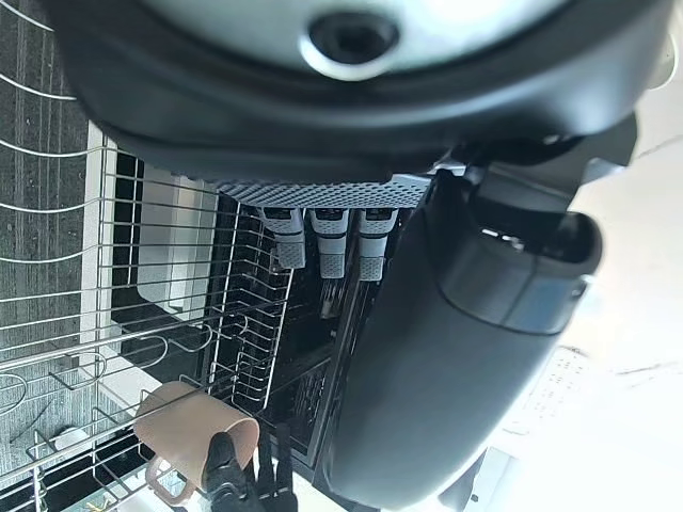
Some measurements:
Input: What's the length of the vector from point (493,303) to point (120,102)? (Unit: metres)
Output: 0.073 metres
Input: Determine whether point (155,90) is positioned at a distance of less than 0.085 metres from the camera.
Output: yes
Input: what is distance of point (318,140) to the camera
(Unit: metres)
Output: 0.056 metres
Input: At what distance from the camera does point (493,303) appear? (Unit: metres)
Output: 0.061 metres
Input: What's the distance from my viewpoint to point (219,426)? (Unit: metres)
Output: 0.325 metres
